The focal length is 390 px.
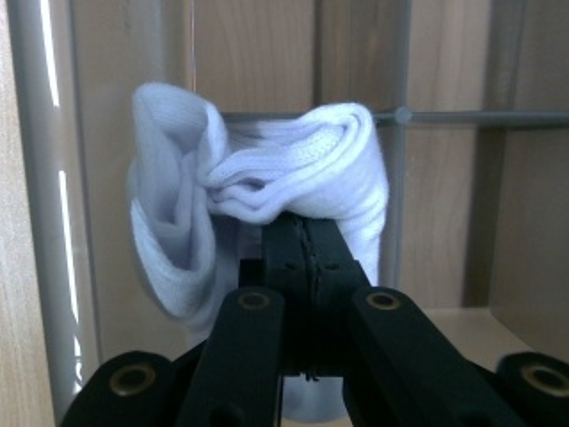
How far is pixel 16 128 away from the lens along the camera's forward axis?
132 millimetres

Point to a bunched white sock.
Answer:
(258, 189)

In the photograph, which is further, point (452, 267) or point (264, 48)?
point (452, 267)

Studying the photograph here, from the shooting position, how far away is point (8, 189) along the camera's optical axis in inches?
5.32

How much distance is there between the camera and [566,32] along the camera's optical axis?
0.140m

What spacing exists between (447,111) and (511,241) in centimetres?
5.4

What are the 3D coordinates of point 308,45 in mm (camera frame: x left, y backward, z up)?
(-8, -134, 58)

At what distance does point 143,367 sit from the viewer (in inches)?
2.24

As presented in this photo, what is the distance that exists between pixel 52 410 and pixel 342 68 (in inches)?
6.89

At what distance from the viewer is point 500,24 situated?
13.9cm

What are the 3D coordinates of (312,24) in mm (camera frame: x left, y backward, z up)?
(-9, -133, 65)

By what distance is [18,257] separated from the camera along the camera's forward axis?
5.50 inches

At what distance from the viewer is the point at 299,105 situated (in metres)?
0.138

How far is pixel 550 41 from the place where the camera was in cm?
14.0

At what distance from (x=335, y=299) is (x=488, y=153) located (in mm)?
102

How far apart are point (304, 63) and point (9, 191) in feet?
0.383
